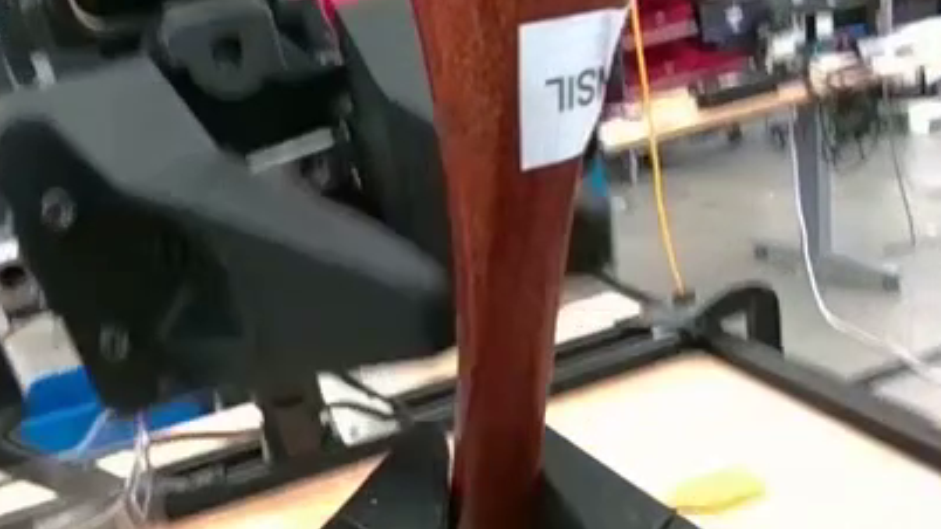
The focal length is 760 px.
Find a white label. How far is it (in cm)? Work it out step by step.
Pixel: (569, 87)
Endpoints: (572, 15), (572, 157)
Size in pixels = 157 - 15 = 142 px
Real size ~ 1.2 cm
Depth = focal length * real size / size in pixels = 760 * 1.2 / 142 = 6.4 cm
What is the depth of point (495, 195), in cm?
7.1
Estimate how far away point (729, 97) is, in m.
2.507
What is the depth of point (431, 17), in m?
0.066
